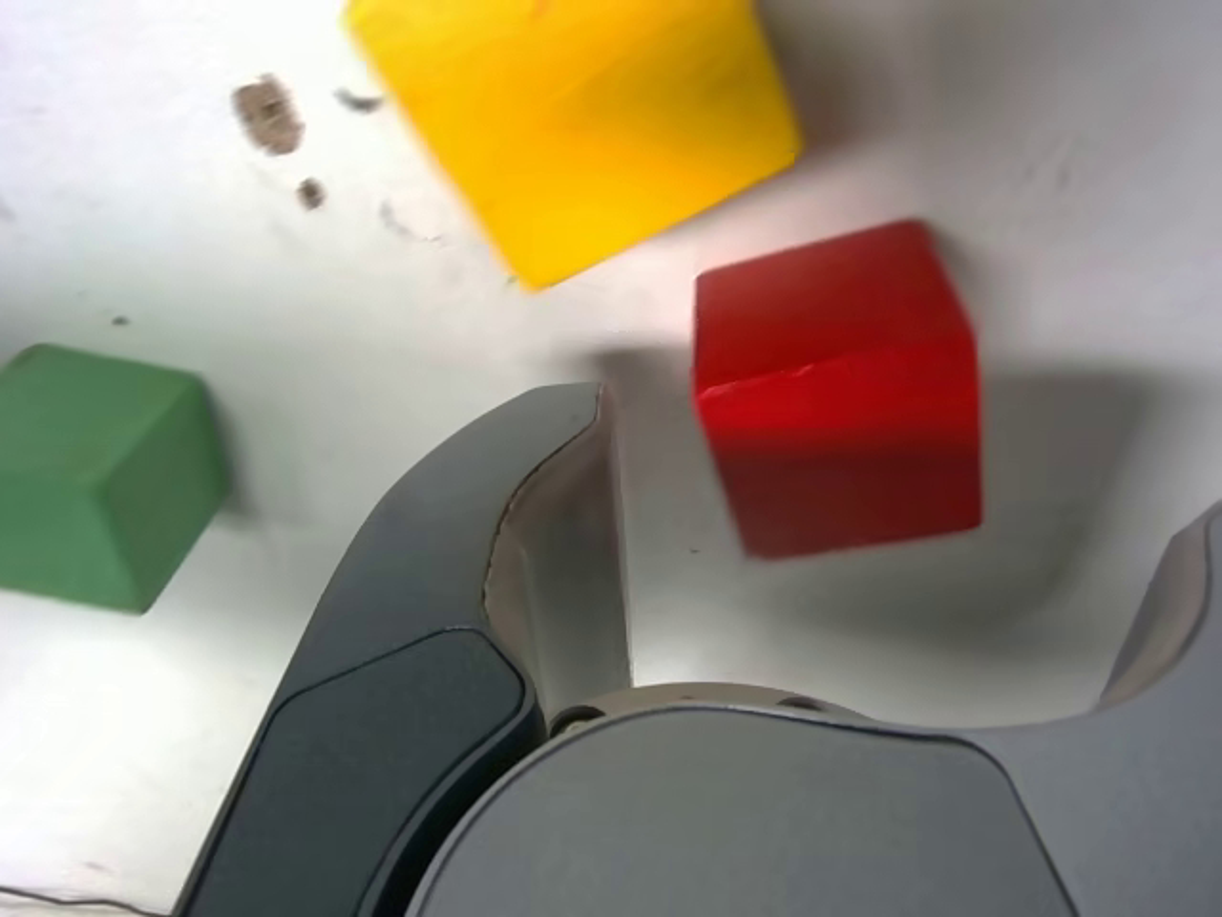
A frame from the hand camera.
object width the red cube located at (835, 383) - 4 centimeters
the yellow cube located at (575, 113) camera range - 9 centimeters
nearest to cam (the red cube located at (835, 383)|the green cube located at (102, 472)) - the red cube
